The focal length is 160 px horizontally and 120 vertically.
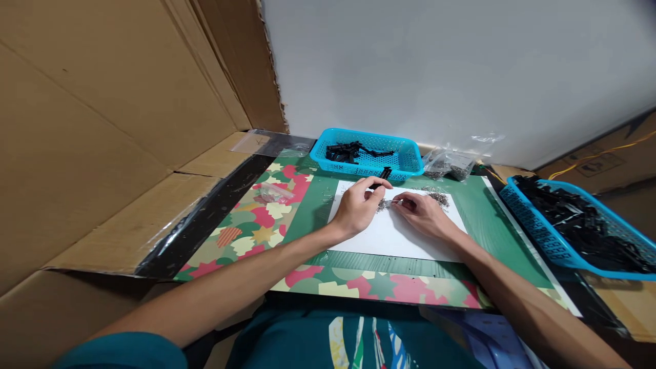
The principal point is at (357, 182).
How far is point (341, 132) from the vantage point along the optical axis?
0.52 m

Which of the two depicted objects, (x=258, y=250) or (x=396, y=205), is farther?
(x=396, y=205)

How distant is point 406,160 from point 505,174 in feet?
1.11

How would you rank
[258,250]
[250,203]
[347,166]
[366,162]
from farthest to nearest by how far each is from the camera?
1. [366,162]
2. [347,166]
3. [250,203]
4. [258,250]

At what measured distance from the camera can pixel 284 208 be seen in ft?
1.08

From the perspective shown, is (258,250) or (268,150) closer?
(258,250)

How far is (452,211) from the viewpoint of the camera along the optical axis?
0.39 metres

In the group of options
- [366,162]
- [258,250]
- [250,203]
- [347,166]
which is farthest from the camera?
[366,162]

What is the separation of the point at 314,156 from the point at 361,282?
0.34 m

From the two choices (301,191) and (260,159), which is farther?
(260,159)

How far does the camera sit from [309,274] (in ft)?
0.83

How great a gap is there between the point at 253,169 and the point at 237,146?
4.62 inches

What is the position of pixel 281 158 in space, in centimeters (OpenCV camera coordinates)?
(-20.5, -8.7, 44.0)

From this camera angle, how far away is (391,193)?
40.9 cm

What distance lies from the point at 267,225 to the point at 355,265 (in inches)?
7.21

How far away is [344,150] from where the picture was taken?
0.48 meters

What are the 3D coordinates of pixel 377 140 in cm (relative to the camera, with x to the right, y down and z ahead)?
(6.1, -17.6, 51.4)

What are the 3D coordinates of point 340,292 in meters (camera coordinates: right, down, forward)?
(-0.027, 0.214, 0.242)

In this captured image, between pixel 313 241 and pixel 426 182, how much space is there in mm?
361

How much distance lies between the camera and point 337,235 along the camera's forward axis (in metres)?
0.24

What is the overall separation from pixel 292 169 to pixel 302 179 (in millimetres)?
51

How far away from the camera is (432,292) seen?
26.1 centimetres

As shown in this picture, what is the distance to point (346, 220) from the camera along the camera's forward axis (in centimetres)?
25.0
